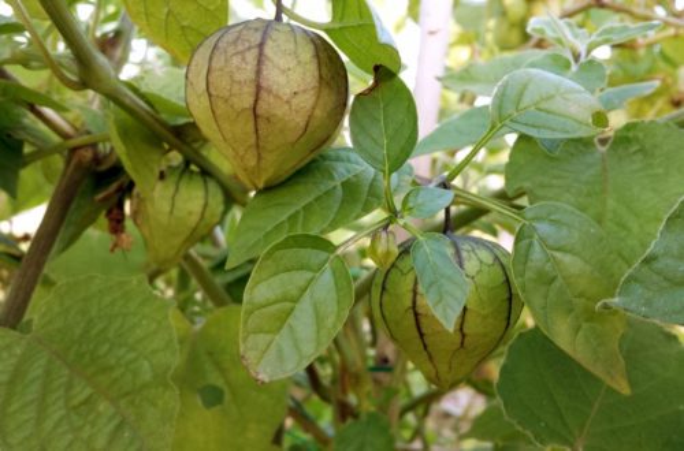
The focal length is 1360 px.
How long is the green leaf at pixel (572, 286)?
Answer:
2.1 inches
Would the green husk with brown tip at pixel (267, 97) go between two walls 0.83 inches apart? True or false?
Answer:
false
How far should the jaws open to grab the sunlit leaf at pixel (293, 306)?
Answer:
1.0 inches
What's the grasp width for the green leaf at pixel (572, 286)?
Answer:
1.1 inches
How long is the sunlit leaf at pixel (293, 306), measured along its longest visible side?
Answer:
1.5 inches
